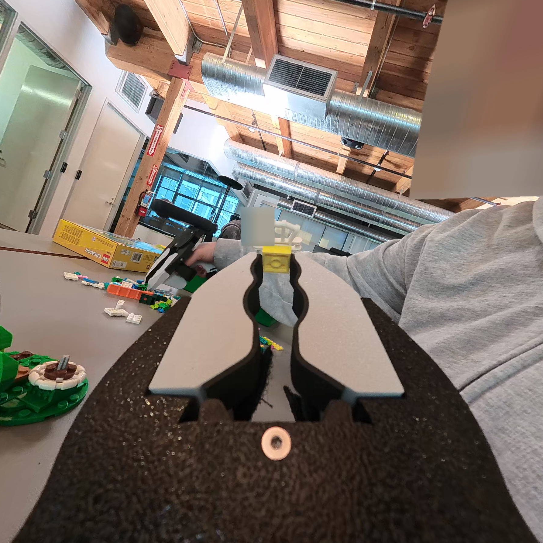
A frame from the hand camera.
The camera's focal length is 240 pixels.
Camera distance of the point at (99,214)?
182.0 inches.
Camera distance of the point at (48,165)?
144.2 inches.
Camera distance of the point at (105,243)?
22.3 inches.
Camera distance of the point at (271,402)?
10.3 inches.
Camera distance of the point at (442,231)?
13.6 inches.
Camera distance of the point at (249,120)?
193.8 inches.
